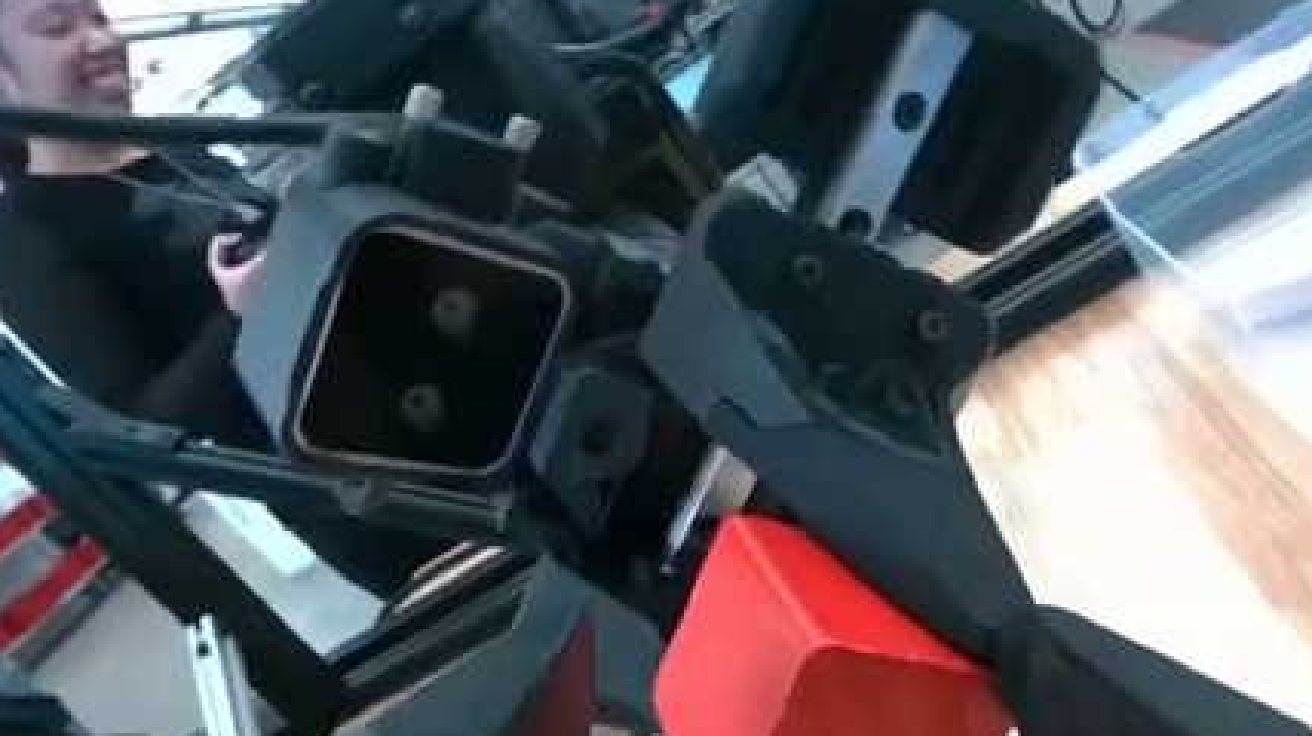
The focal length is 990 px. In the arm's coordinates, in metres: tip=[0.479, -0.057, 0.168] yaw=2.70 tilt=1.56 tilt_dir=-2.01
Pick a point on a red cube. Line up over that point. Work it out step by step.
Red cube: pixel (820, 697)
Where the gripper would land: (814, 638)
Error right in the image ~ -0.002 m
Error up in the image ~ -0.005 m
Image right, in the arm's axes = (cos(yaw), sin(yaw)) = (cos(2.70), sin(2.70)) = (-0.904, 0.427)
Image up, in the arm's axes = (-sin(yaw), cos(yaw)) = (-0.427, -0.904)
Move = error right * image right + error up * image up = -0.002 * (-0.904, 0.427) + (-0.005) * (-0.427, -0.904) = (0.004, 0.004) m
New position = tip + move = (0.479, -0.057) + (0.004, 0.004) = (0.483, -0.053) m
Length of the move = sqrt(0.004**2 + 0.004**2) = 0.006 m
Lined up already (within 0.02 m)? 0.006 < 0.02, so yes
